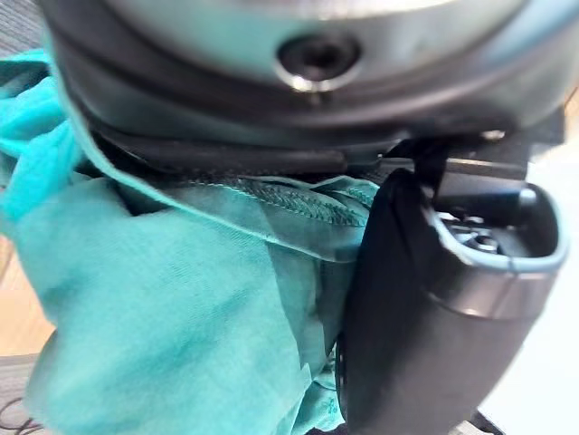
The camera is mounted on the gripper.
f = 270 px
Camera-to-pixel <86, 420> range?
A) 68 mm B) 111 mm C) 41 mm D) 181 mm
A) 68 mm

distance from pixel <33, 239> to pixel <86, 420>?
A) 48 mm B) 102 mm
A) 48 mm

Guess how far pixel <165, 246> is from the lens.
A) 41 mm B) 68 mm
B) 68 mm

